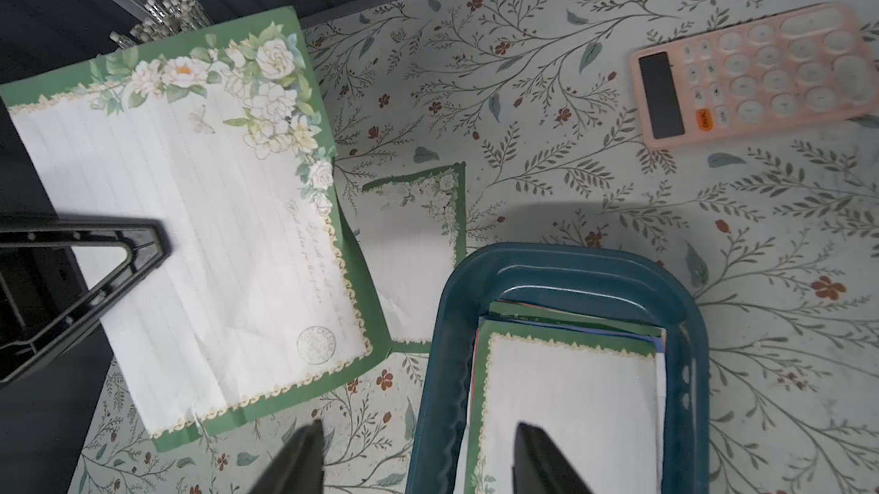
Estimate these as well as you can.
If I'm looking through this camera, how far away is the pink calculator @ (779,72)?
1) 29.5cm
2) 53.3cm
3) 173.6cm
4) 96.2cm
1)
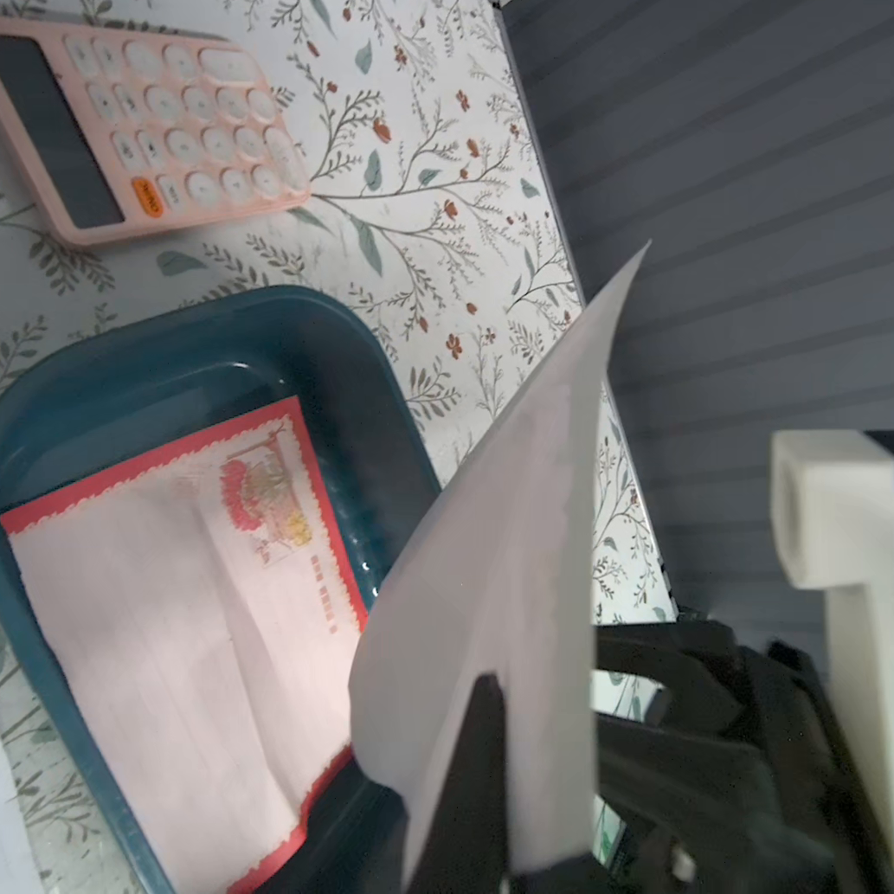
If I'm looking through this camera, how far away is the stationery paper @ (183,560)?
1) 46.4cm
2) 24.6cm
2)
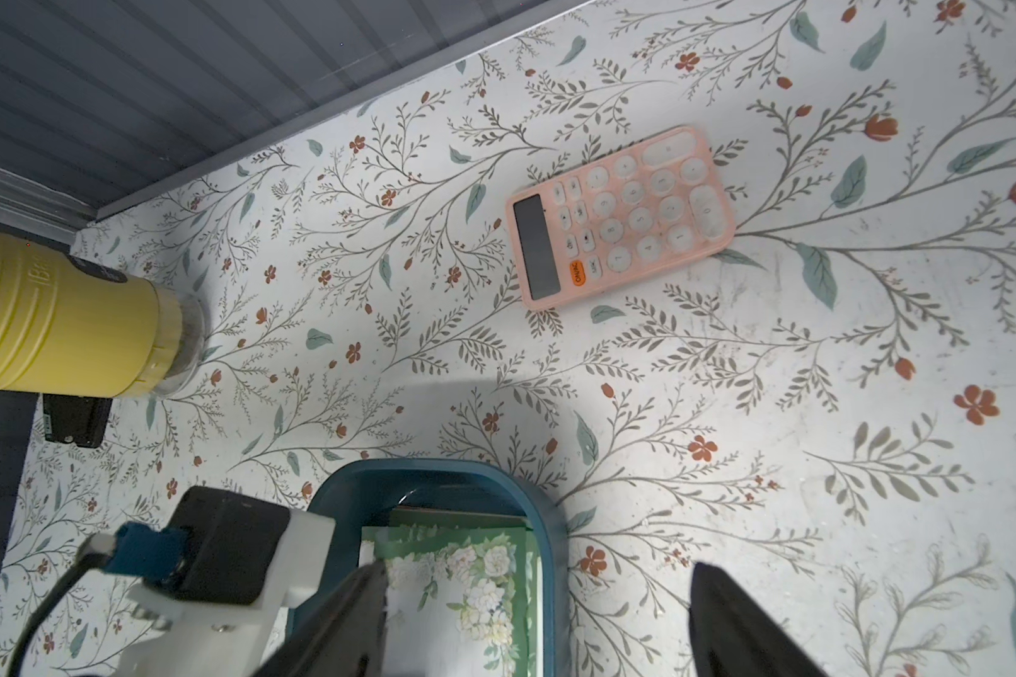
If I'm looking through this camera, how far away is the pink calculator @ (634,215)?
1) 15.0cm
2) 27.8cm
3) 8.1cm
2)
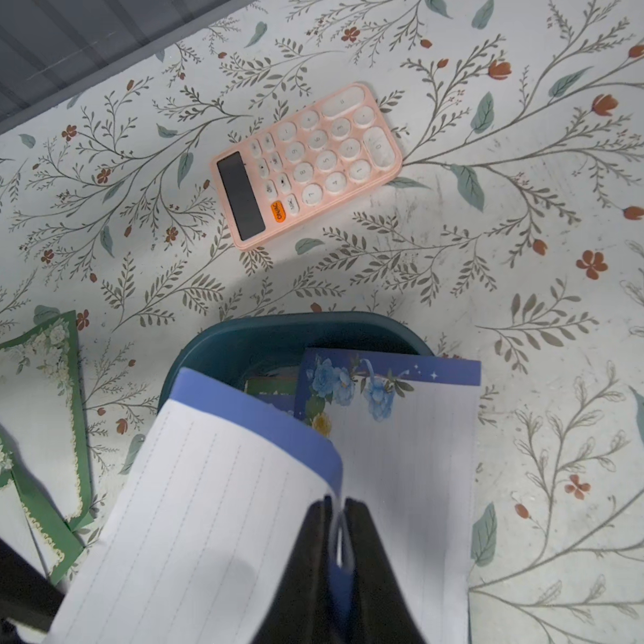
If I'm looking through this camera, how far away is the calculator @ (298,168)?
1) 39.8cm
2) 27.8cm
2)
